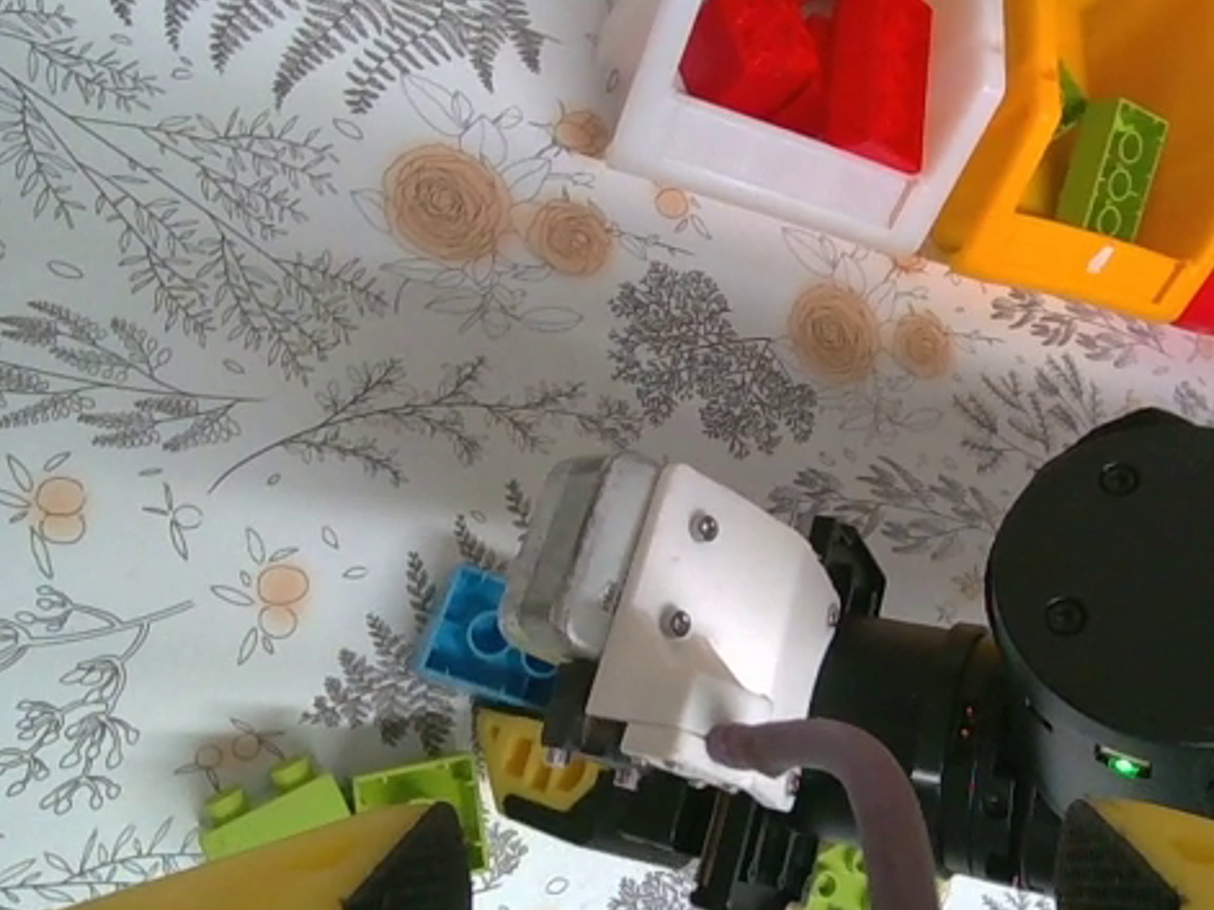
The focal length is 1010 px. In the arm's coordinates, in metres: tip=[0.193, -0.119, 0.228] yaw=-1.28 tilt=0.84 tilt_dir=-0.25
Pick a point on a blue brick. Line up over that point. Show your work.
Blue brick: at (467, 658)
Where the gripper would land: (387, 772)
Error right in the picture: about 0.019 m
Error up in the picture: about 0.030 m
Picture right, in the arm's axes = (cos(yaw), sin(yaw)) = (cos(-1.28), sin(-1.28)) = (0.287, -0.958)
Picture up, in the arm's axes = (-sin(yaw), cos(yaw)) = (0.958, 0.287)
Move = error right * picture right + error up * picture up = 0.019 * (0.287, -0.958) + 0.030 * (0.958, 0.287) = (0.034, -0.010) m
Goal = tip + move = (0.193, -0.119) + (0.034, -0.010) = (0.227, -0.129) m
Distance to move = sqrt(0.034^2 + (-0.010)^2) = 0.035 m
Lined up to begin with (within 0.02 m)? 0.035 >= 0.02, so no
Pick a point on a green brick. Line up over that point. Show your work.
Green brick: at (1122, 137)
Where the gripper would land: (387, 772)
Error right in the picture: about 0.275 m
Error up in the picture: about 0.249 m
Picture right, in the arm's axes = (cos(yaw), sin(yaw)) = (cos(-1.28), sin(-1.28)) = (0.287, -0.958)
Picture up, in the arm's axes = (-sin(yaw), cos(yaw)) = (0.958, 0.287)
Move = error right * picture right + error up * picture up = 0.275 * (0.287, -0.958) + 0.249 * (0.958, 0.287) = (0.317, -0.192) m
Goal = tip + move = (0.193, -0.119) + (0.317, -0.192) = (0.510, -0.311) m
Distance to move = sqrt(0.317^2 + (-0.192)^2) = 0.371 m
Lined up to begin with (within 0.02 m)? 0.371 >= 0.02, so no
